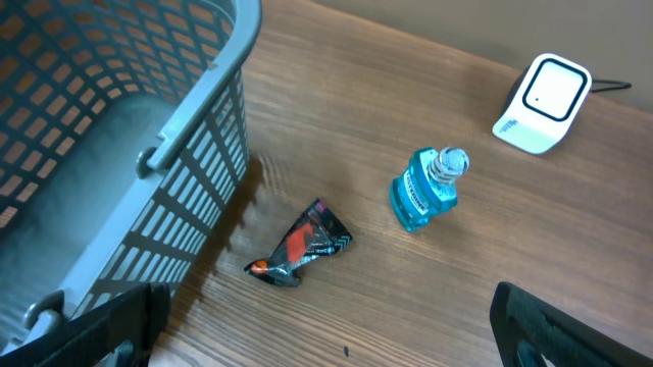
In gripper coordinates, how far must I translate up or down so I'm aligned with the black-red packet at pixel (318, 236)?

19.1 cm down

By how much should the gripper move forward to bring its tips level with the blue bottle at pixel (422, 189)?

roughly 26.5 cm

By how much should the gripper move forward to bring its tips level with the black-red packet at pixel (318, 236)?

roughly 30.6 cm

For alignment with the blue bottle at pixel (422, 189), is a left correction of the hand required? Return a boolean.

false

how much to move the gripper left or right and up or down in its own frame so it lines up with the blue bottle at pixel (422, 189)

10.9 cm right, 9.8 cm down

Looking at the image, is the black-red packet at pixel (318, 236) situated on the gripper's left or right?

left

